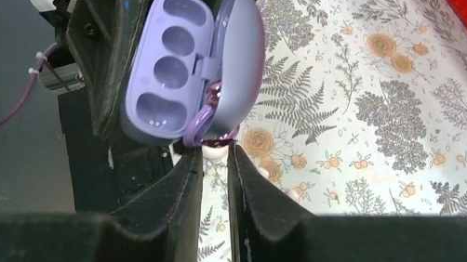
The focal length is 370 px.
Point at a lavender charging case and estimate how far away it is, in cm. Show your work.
Pixel: (190, 50)
Opposite edges: (137, 51), (261, 81)
Apparent size = sqrt((261 - 137)^2 + (81 - 51)^2) = 128 px
True size: about 4.7 cm
Distance = focal length * true size / apparent size = 370 * 4.7 / 128 = 13.6 cm
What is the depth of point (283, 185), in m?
0.45
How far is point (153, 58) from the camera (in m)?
0.14
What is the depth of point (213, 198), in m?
0.45
